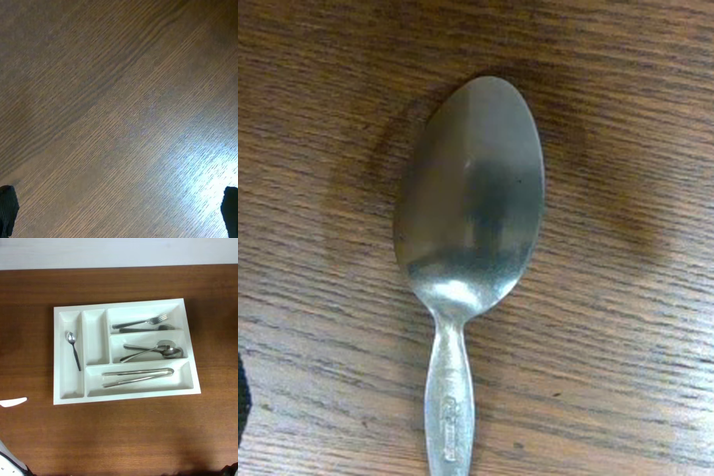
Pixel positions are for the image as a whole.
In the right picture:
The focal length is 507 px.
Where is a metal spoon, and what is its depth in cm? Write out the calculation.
Pixel: (470, 204)
Edge pixels: (397, 261), (512, 287)
Span in pixels = sqrt((512 - 397)^2 + (287 - 261)^2) = 118 px
Real span: about 2.3 cm
Distance = focal length * real span / span in pixels = 507 * 2.3 / 118 = 9.9 cm
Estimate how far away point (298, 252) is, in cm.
11.2
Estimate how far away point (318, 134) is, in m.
0.102
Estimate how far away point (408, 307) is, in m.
0.116
